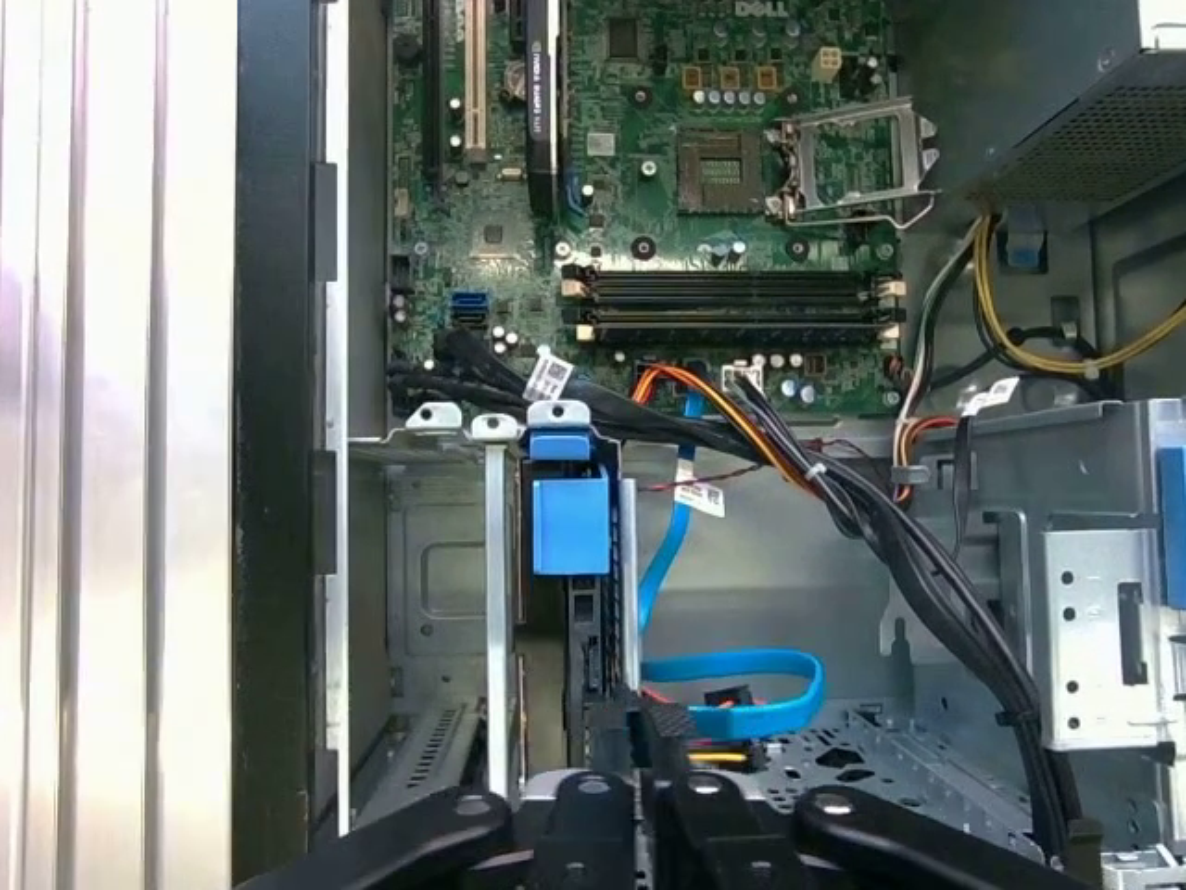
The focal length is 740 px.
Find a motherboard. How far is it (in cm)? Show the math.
Position in the image: (636, 184)
Edge pixels: (392, 206), (894, 209)
Size in the image = sqrt((894 - 392)**2 + (209 - 206)**2) = 502 px
Physical size ~ 23.7 cm
Depth = focal length * physical size / size in the image = 740 * 23.7 / 502 = 34.9 cm
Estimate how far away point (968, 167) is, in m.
0.31
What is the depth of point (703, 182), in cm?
35.3
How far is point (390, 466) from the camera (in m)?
0.35
